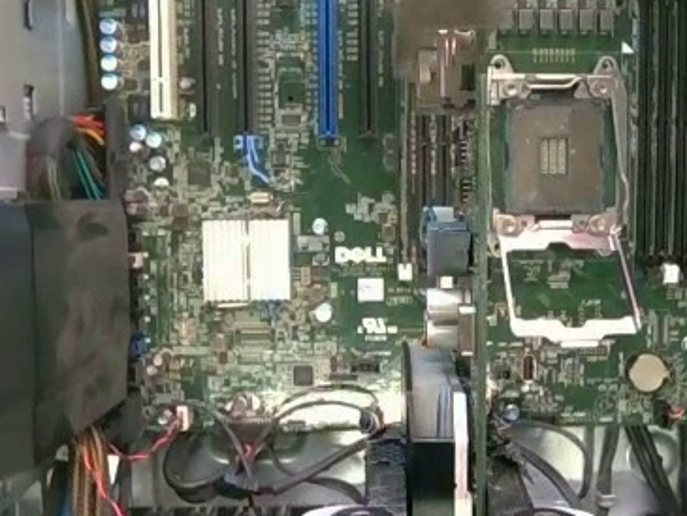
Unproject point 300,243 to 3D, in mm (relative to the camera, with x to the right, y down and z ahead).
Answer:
(-22, -7, 385)

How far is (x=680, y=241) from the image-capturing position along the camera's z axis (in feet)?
1.217

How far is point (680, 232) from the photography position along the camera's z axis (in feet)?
1.216

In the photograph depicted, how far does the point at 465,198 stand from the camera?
37.5cm

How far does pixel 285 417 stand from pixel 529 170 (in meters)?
0.180

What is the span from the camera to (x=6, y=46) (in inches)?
12.10

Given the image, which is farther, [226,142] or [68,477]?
[226,142]

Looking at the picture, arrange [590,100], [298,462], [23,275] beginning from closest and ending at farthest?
[23,275], [590,100], [298,462]

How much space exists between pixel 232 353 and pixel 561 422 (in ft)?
0.583

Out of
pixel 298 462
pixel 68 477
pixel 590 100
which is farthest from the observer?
pixel 298 462

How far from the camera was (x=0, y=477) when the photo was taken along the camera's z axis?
0.274m

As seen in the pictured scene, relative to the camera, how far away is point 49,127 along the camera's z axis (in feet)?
1.074

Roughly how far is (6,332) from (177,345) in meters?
0.130

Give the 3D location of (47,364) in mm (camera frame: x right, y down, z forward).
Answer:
(-111, 40, 290)

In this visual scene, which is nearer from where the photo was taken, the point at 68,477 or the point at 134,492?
the point at 68,477

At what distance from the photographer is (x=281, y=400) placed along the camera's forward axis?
394mm

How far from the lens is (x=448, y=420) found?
135 mm

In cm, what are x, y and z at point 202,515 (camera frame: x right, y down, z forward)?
(-6.7, 12.4, 36.7)

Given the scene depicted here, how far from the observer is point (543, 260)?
0.379m

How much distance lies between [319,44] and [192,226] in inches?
4.43

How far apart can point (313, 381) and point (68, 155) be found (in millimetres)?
162

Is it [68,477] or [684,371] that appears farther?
[684,371]

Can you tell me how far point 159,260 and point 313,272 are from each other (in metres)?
0.079
